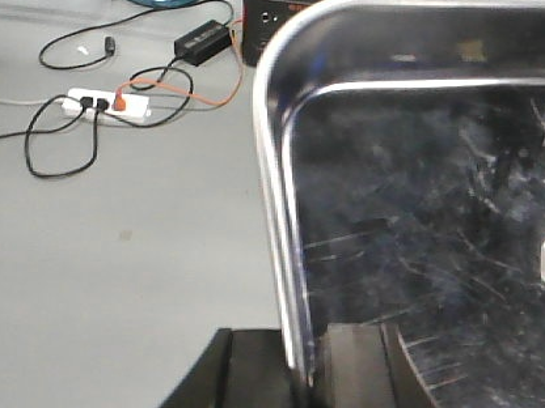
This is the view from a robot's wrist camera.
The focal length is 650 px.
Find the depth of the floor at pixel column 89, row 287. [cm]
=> 136 centimeters.
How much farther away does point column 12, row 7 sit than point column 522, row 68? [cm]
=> 179 centimeters.
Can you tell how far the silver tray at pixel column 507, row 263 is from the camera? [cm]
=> 22 centimeters.
